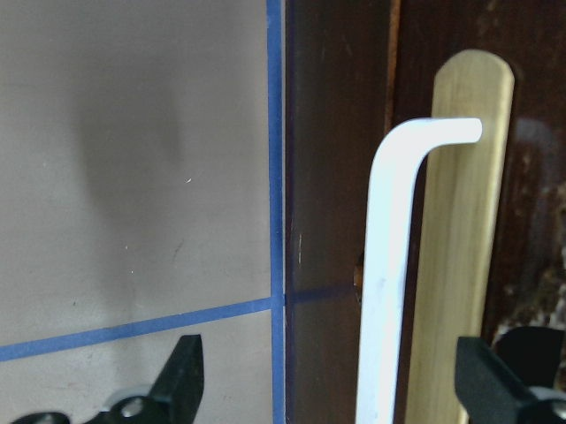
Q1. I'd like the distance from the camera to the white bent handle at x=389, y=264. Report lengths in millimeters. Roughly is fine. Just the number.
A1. 129

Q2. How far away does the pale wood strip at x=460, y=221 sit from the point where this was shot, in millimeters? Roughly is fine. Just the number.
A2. 134

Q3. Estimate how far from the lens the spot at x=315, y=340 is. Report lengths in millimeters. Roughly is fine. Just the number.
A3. 267

